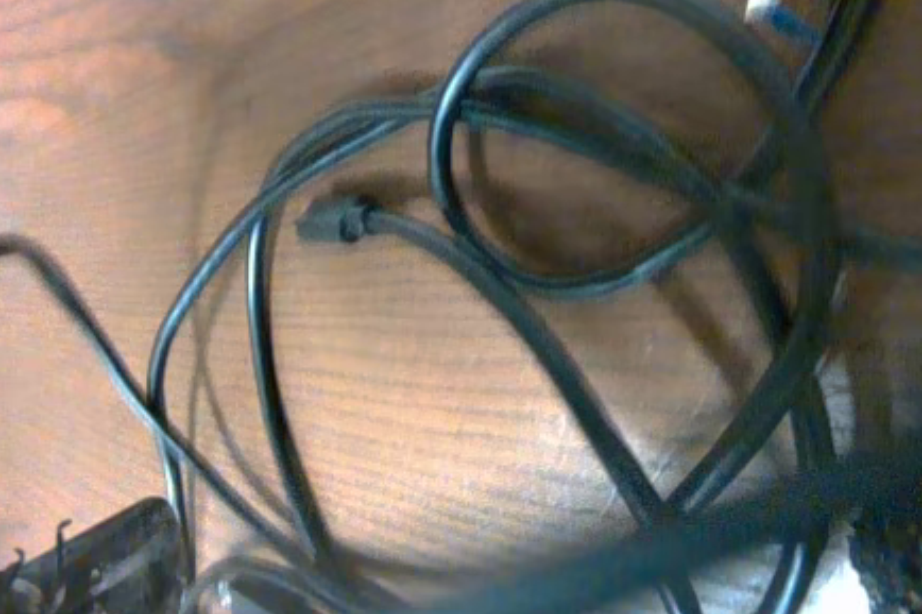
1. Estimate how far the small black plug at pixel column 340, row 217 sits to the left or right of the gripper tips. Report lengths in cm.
left 3.8 centimetres
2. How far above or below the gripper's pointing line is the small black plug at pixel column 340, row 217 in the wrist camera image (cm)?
up 2.6 centimetres
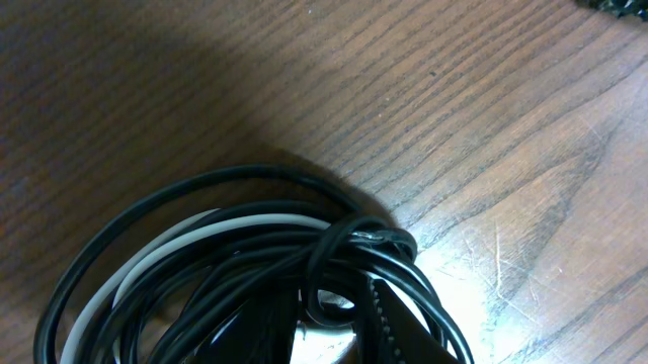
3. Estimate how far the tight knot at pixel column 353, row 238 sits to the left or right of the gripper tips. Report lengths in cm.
right 1.0 centimetres
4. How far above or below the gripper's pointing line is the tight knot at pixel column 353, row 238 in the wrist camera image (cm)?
up 0.8 centimetres
